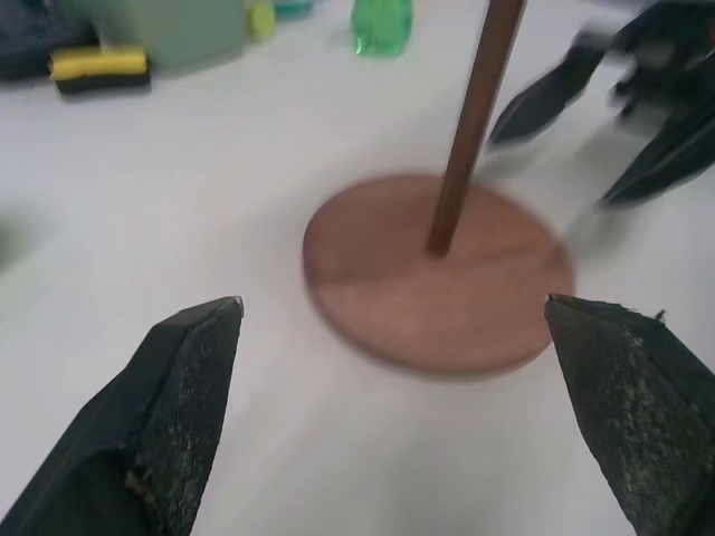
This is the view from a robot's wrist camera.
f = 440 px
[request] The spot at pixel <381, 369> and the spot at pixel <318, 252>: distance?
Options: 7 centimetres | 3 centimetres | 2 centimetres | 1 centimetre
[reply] 7 centimetres
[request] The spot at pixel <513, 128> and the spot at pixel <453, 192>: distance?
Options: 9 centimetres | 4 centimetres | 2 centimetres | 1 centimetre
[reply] 9 centimetres
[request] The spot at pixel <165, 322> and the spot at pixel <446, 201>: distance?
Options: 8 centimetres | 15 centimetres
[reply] 15 centimetres
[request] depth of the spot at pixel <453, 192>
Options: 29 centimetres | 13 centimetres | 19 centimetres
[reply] 19 centimetres
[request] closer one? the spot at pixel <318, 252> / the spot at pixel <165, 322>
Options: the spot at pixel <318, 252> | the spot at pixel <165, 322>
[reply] the spot at pixel <165, 322>
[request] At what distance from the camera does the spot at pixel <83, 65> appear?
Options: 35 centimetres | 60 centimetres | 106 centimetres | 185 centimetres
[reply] 35 centimetres
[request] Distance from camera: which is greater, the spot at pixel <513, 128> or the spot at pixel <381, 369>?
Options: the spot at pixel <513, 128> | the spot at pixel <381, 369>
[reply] the spot at pixel <513, 128>
